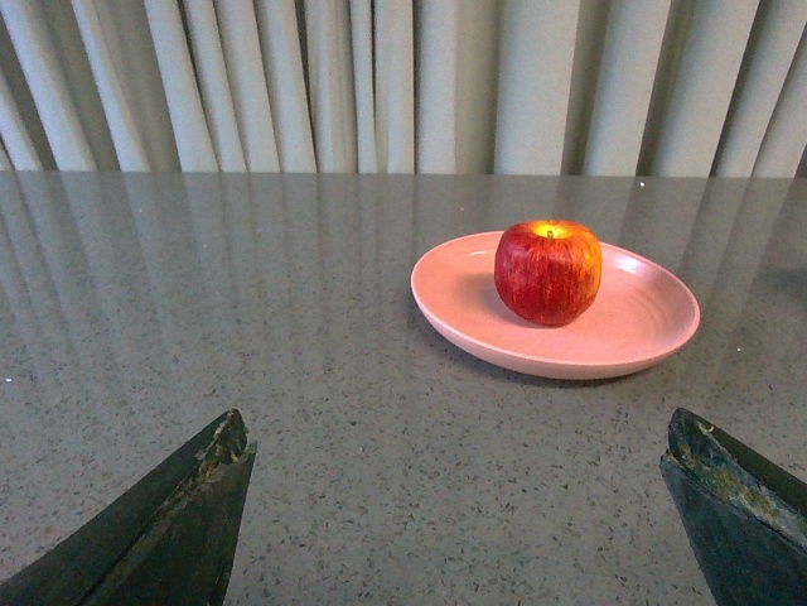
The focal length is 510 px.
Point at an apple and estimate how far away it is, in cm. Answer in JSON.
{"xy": [547, 265], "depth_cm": 31.2}
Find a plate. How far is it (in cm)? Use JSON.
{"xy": [643, 316], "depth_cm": 35.4}
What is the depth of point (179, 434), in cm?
26.2
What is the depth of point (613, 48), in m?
0.64
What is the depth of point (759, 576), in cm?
7.6
